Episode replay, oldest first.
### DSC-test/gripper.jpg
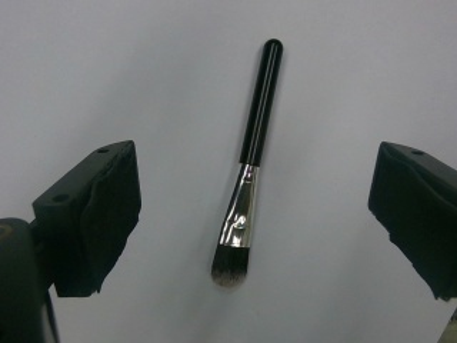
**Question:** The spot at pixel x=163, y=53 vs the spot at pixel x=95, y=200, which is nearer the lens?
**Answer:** spot at pixel x=95, y=200

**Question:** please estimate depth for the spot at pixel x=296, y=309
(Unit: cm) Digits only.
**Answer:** 17.6

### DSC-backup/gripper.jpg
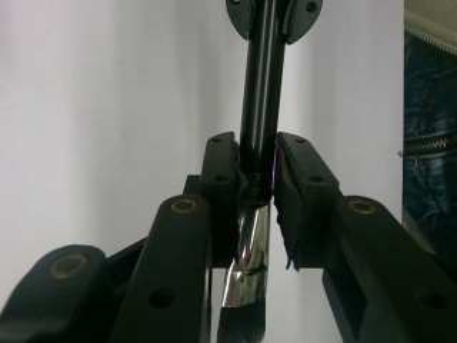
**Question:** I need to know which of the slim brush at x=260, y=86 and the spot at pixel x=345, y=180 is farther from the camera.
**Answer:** spot at pixel x=345, y=180

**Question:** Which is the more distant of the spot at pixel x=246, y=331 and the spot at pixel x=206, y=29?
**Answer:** spot at pixel x=206, y=29

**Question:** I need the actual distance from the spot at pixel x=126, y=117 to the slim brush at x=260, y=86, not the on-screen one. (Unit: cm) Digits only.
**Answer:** 11.5

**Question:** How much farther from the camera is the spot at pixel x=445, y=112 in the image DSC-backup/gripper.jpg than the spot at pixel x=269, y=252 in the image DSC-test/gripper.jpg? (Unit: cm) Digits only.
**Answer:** 3.2

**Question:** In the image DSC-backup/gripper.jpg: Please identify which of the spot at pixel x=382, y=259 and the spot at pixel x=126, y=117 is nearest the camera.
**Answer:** spot at pixel x=382, y=259

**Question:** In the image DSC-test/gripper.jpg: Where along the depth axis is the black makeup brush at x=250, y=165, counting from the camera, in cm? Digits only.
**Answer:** 17.4

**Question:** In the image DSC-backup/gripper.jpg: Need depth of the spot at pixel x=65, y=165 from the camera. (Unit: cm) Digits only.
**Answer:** 18.6

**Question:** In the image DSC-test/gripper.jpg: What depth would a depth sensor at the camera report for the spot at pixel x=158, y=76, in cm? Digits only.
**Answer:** 18.5

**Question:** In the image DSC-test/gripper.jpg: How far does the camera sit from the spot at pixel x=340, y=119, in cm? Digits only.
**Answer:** 18.3

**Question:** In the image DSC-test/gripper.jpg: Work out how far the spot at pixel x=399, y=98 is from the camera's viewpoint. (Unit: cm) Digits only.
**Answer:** 18.4

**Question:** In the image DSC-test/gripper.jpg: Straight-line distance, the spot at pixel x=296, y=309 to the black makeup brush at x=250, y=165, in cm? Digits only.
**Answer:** 8.6

